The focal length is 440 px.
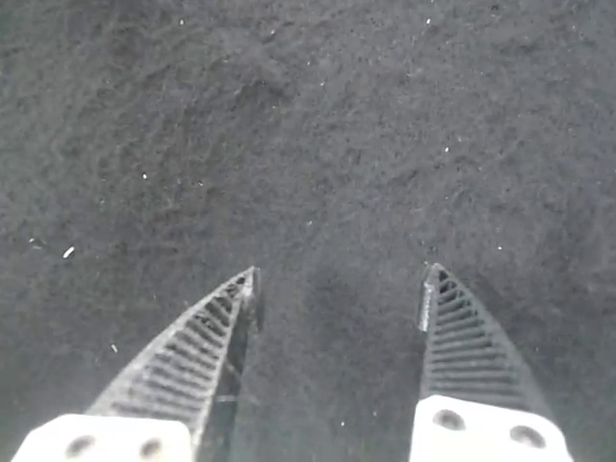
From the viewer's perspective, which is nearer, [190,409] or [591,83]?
[190,409]

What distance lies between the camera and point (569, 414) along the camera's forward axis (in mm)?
144

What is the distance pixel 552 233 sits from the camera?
148 mm

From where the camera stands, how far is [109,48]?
0.155 m

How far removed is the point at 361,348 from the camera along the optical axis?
0.482 feet

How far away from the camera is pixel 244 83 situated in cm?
15.4

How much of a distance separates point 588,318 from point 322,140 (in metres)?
0.107

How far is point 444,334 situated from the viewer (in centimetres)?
10.1

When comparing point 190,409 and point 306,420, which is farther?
point 306,420

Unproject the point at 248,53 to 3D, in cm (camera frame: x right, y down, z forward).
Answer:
(-1.9, -6.0, 15.4)

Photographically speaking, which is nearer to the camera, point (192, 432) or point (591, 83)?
point (192, 432)

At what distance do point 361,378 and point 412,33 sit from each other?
120mm

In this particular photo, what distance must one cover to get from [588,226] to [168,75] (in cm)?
15.3

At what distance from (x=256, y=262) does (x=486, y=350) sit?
0.080m

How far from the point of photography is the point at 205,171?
0.500 feet

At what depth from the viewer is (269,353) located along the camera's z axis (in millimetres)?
148

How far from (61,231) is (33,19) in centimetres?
7.7

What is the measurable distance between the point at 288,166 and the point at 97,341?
0.290ft

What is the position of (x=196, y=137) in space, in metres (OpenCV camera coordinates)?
(-0.037, -0.030, 0.153)

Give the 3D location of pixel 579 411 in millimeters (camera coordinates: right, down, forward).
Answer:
(91, 62, 144)

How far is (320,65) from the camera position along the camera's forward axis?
0.154 meters
